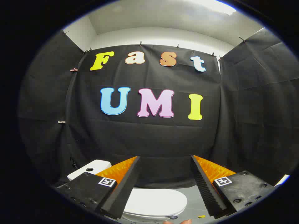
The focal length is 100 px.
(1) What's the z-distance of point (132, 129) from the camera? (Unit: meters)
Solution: Roughly 0.996 m.
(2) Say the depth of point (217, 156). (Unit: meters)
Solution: Roughly 0.908 m.
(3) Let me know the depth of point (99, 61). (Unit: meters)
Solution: Roughly 1.144 m.
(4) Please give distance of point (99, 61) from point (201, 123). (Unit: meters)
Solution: Roughly 1.630 m.
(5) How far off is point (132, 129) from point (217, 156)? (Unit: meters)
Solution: Roughly 1.051 m.
